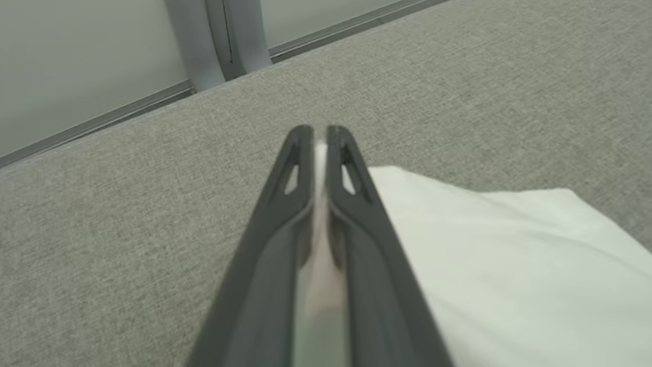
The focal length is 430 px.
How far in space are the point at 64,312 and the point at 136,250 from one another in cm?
2.8

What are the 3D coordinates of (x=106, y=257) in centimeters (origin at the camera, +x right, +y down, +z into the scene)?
(-7.7, 2.6, 15.2)

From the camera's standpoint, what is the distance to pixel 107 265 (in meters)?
0.150

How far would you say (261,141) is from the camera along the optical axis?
0.190m

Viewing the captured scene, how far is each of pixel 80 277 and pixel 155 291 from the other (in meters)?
0.028

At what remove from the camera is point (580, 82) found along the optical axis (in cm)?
20.5

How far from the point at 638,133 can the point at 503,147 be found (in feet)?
0.204

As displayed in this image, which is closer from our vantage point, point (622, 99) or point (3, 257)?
point (3, 257)

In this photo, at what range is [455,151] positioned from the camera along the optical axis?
0.590 ft

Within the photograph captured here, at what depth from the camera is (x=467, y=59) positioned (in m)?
0.218

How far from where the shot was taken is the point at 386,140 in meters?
0.184

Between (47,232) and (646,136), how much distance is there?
0.814ft

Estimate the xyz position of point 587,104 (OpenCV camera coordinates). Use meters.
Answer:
(0.119, -0.036, 0.196)

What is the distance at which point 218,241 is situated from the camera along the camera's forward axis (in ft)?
0.512

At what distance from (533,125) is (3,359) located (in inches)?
8.36

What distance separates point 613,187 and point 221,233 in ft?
0.497

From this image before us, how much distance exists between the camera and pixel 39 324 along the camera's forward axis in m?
0.138

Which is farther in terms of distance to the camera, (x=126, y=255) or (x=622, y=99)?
(x=622, y=99)

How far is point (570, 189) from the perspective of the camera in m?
0.170

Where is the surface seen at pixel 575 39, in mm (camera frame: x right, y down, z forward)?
(135, -78, 225)
